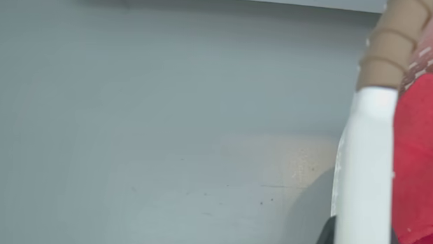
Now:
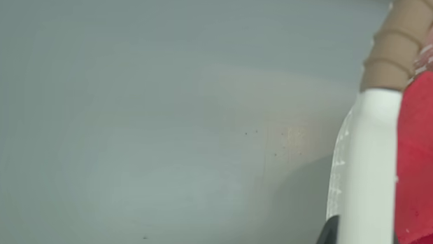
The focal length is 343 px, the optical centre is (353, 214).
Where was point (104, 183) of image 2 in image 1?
[131, 236]
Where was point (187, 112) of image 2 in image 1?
[193, 178]
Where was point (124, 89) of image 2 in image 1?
[146, 164]
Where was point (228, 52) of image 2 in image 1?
[223, 130]
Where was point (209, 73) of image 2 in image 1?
[209, 147]
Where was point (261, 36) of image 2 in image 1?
[249, 115]
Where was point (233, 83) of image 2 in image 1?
[228, 153]
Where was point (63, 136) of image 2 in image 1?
[101, 203]
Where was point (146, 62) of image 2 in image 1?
[161, 142]
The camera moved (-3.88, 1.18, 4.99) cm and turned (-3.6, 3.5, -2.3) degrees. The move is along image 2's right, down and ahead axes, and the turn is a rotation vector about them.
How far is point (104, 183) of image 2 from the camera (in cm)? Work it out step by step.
Match in image 1: (131, 236)
Lens distortion: too large to triangulate
Estimated depth ≈ 18.9 cm
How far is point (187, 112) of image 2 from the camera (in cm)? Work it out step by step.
Match in image 1: (193, 178)
Lens distortion: small
Without the rotation = (193, 178) rotated by (3.6, -3.5, 2.3) degrees = (167, 147)
Parallax in y = 147 − 112 = 35 px
Pixels from centre = 147 − 214 = -67 px
Depth = (focal length × move down − pixels from centre × move ahead) ÷ parallax = (343 × 1.18 − (-67) × 4.99) ÷ 35 = (404.74 − (-334.33)) ÷ 35 = 739.07 ÷ 35 = 21.1 cm
